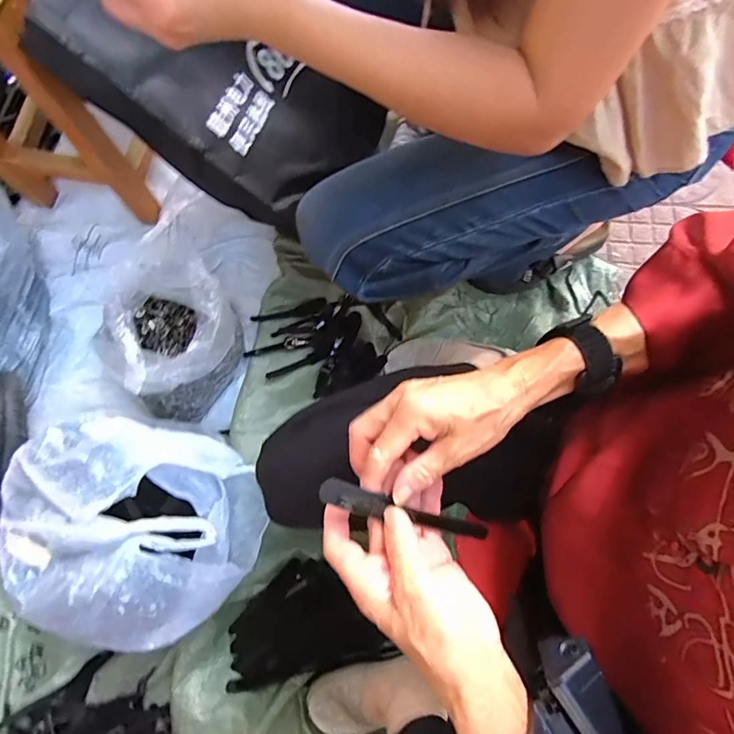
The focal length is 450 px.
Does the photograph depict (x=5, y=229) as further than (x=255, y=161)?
Yes

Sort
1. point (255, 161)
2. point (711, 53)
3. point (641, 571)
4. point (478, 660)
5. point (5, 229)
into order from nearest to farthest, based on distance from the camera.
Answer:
point (478, 660)
point (641, 571)
point (711, 53)
point (255, 161)
point (5, 229)

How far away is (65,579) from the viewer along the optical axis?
533 millimetres

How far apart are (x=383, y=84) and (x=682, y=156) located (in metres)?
0.313

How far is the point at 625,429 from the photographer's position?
0.319 m

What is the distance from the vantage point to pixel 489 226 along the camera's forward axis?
492 mm

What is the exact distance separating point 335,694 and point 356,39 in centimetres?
70.1

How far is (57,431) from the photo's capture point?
561mm

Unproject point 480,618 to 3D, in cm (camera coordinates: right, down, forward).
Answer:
(6.9, 15.2, 27.4)

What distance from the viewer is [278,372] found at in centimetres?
69.8

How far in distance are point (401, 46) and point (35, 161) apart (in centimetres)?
62.9

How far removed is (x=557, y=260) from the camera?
0.715 m

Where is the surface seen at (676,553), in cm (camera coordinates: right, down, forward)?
(17.9, 10.8, 26.2)

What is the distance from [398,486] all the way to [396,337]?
18.63 inches

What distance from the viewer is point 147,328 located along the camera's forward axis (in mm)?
664

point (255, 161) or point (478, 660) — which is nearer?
point (478, 660)

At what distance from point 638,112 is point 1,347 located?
0.840 m

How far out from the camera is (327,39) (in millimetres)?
313

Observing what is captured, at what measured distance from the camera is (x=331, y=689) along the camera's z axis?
589 millimetres

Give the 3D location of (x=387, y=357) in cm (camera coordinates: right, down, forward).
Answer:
(3.3, -1.6, 72.6)

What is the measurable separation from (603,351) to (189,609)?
0.530m

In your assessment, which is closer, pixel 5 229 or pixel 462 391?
pixel 462 391

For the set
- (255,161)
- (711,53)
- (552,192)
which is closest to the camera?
(711,53)
